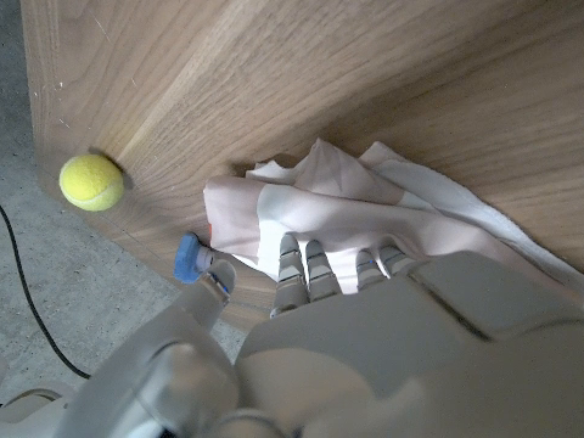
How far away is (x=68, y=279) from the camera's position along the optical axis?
98.5cm

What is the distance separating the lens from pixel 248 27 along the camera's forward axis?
0.493 ft

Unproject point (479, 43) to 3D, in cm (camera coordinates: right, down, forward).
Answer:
(7.6, -6.5, 11.4)

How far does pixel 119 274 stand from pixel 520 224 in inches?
50.52

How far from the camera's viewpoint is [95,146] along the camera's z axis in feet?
1.202

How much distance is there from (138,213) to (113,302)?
76.6 centimetres

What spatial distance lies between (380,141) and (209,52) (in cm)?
11.9

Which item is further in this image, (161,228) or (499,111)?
(161,228)

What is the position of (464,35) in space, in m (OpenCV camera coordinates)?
(0.070, -0.069, 0.115)

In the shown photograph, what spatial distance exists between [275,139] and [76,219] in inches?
46.09

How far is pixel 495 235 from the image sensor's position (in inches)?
6.64

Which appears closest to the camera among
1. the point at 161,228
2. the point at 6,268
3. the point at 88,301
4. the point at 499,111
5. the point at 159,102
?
the point at 499,111

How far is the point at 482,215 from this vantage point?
0.166m

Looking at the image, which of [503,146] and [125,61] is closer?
[503,146]

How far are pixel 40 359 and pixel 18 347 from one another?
7.4 centimetres

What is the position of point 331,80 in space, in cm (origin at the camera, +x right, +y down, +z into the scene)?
(2.1, -7.0, 15.2)

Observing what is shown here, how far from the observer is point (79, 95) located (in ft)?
0.934

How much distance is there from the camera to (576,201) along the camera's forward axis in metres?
0.144

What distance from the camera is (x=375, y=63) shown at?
0.448 feet

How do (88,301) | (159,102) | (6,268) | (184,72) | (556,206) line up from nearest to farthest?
(556,206)
(184,72)
(159,102)
(6,268)
(88,301)

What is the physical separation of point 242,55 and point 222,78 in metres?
0.027

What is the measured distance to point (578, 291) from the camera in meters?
0.179

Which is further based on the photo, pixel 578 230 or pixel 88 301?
pixel 88 301
